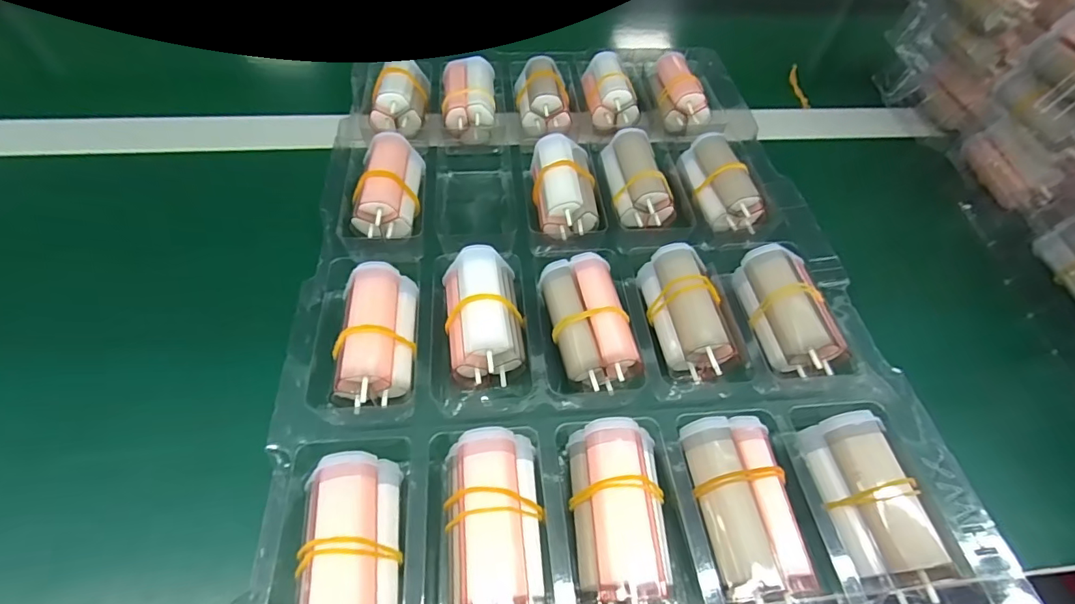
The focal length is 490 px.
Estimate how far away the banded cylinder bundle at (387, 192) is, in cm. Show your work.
Endpoints: (394, 131), (382, 238)
Real span ≈ 6.3 cm
Span in pixels = √((394 - 382)² + (238 - 131)²) = 108 px
Distance from the camera = focal length · real span / span in pixels = 490 · 6.3 / 108 = 28.6 cm
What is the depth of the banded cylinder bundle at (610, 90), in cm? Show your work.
Endpoints: (599, 52), (620, 129)
Real span ≈ 5.9 cm
Span in pixels = √((620 - 599)² + (129 - 52)²) = 80 px
Distance from the camera = focal length · real span / span in pixels = 490 · 5.9 / 80 = 36.1 cm
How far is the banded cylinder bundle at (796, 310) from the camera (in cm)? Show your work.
Endpoints: (762, 245), (827, 375)
Real span ≈ 7.5 cm
Span in pixels = √((827 - 762)² + (375 - 245)²) = 145 px
Distance from the camera = focal length · real span / span in pixels = 490 · 7.5 / 145 = 25.3 cm
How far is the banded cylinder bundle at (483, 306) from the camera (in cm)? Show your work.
Endpoints: (474, 244), (480, 384)
Real span ≈ 6.9 cm
Span in pixels = √((480 - 474)² + (384 - 244)²) = 140 px
Distance from the camera = focal length · real span / span in pixels = 490 · 6.9 / 140 = 24.1 cm
